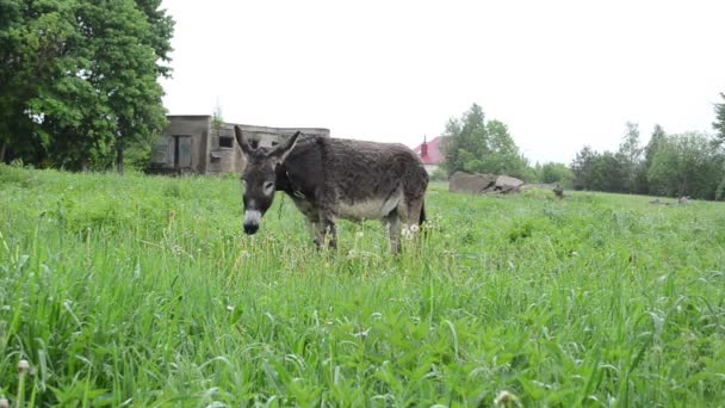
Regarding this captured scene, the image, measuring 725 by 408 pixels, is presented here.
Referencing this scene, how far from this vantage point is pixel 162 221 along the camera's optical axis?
7961mm

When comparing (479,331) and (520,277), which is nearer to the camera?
(479,331)

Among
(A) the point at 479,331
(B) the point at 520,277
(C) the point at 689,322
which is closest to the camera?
(A) the point at 479,331

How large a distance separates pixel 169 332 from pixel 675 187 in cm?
7149

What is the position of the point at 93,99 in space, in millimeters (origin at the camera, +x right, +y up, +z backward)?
(-14362, 5573, -31766)

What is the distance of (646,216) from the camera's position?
14.9 metres

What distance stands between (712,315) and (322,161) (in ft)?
16.0

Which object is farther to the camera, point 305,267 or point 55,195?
point 55,195

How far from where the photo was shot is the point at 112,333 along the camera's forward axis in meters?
2.88

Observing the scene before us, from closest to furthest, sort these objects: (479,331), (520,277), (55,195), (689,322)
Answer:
(479,331)
(689,322)
(520,277)
(55,195)

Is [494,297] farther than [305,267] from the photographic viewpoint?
No

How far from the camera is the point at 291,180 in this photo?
7328mm

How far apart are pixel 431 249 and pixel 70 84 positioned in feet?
98.6

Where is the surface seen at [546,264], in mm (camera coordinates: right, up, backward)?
(1732, -566, -5590)

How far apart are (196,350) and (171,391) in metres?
0.77

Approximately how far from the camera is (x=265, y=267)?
510cm

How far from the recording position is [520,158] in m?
79.4

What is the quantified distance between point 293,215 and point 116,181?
8.39 meters

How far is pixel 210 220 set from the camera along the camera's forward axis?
8875mm

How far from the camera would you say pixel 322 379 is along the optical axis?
108 inches

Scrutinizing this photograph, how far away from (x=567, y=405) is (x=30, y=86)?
3319 cm

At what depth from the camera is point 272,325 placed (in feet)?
11.0

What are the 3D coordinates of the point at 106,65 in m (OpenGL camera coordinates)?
(-14.25, 7.74, -33.12)
